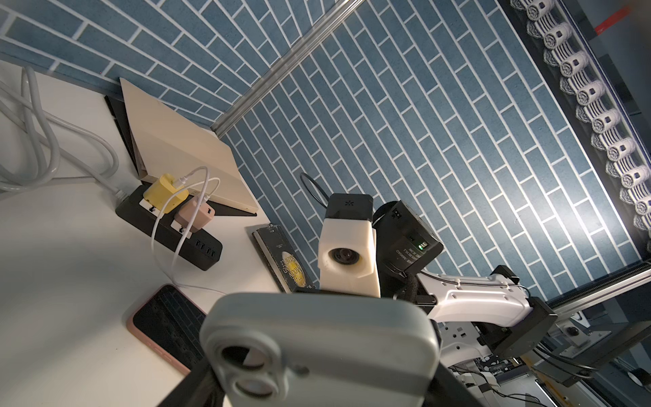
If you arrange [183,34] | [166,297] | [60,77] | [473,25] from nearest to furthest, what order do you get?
[166,297] < [60,77] < [183,34] < [473,25]

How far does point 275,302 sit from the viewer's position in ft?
0.222

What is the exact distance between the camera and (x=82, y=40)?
371mm

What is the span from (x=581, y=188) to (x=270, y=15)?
0.922 metres

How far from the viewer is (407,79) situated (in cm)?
66.8

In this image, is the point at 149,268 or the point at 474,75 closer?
the point at 149,268

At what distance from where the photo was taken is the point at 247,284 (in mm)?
477

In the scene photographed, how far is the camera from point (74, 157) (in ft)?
1.047

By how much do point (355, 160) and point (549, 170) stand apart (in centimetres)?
53.4

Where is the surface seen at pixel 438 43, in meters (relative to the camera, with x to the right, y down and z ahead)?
(0.340, -0.462, 0.643)

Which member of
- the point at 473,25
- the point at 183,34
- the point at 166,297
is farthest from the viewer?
the point at 473,25

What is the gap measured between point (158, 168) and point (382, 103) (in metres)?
0.608

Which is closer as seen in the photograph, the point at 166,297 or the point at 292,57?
the point at 166,297

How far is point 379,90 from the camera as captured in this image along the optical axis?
2.251ft

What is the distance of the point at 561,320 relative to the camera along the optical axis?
25.59 inches

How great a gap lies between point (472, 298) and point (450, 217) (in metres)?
0.443

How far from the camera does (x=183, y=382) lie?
0.067 m

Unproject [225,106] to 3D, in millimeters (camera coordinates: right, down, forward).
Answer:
(-299, -337, 734)

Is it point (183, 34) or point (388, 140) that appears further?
point (388, 140)

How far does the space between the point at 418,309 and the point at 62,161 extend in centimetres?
44.8

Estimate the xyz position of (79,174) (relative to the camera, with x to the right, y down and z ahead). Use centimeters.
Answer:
(-32.7, -5.7, 31.2)

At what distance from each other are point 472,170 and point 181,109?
84.4 centimetres

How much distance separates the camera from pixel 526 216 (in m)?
0.654
